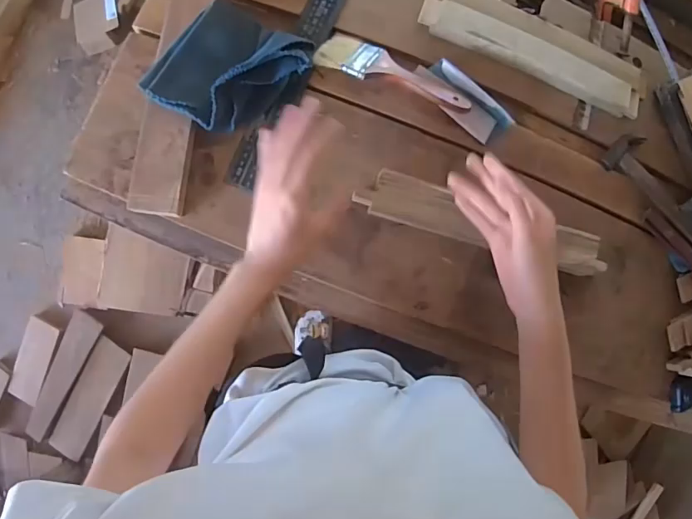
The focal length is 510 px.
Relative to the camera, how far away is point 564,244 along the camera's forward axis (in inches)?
21.48

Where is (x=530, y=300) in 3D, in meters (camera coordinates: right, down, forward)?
(0.163, 0.038, 0.429)

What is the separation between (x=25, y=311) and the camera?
1346 mm

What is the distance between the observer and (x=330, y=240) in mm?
571

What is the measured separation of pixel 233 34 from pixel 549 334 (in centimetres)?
47.4

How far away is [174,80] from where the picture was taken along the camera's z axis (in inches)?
20.71

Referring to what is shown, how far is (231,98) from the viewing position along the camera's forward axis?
1.741ft

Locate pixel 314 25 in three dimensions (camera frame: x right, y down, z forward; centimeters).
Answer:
(-3.5, -28.8, 58.2)

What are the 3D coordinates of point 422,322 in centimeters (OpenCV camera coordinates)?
(8.7, 7.3, 57.7)

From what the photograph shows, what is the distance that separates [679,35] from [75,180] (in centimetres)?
104.3

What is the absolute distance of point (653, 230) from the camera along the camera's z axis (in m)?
0.598

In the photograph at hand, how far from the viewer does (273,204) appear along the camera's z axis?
0.484 metres

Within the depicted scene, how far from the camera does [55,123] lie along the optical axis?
1447mm

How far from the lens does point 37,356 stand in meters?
1.334

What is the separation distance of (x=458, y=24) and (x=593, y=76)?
18.4cm
